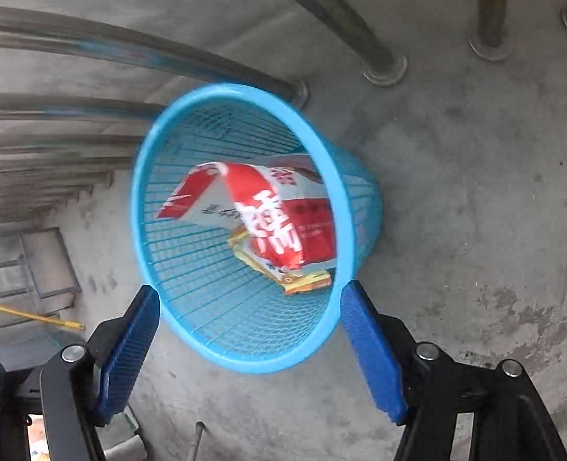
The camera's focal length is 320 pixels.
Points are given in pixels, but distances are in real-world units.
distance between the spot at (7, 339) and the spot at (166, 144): 169cm.
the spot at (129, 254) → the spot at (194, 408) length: 46cm.
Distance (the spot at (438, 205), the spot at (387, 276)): 12cm.
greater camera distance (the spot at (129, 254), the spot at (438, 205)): The spot at (129, 254).
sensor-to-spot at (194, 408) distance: 75cm.
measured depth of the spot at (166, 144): 31cm.
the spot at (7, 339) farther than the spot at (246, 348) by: 81cm.
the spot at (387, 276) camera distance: 42cm.
